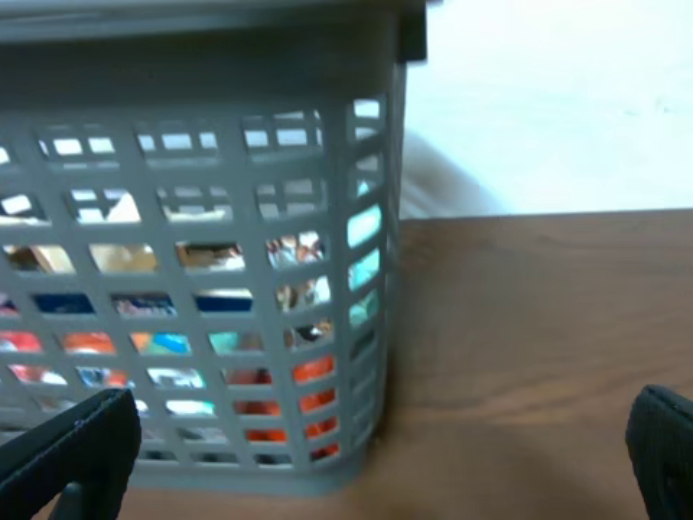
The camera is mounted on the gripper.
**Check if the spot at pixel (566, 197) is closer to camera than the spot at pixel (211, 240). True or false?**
false

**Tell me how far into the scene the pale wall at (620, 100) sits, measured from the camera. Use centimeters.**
about 53.0 centimeters

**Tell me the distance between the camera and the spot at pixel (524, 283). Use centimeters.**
about 47.3 centimeters

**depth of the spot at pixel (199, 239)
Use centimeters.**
about 17.8 centimeters

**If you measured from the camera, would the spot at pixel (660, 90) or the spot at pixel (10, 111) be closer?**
the spot at pixel (10, 111)

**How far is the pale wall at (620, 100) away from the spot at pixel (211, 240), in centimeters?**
about 54.6 centimeters

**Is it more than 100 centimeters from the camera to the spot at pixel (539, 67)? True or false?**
false

